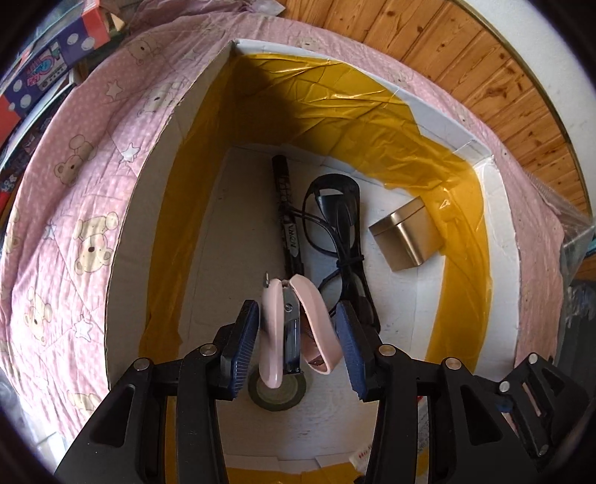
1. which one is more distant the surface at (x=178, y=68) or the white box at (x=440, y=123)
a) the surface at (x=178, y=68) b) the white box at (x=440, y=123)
a
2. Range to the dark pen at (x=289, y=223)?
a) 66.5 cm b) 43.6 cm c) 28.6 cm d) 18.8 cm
d
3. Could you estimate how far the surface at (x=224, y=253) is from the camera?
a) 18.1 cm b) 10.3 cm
a
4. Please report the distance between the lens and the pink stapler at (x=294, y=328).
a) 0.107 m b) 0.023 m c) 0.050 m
a
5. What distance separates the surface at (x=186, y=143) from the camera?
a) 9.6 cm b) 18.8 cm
a
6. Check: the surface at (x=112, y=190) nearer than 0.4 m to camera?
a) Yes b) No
a
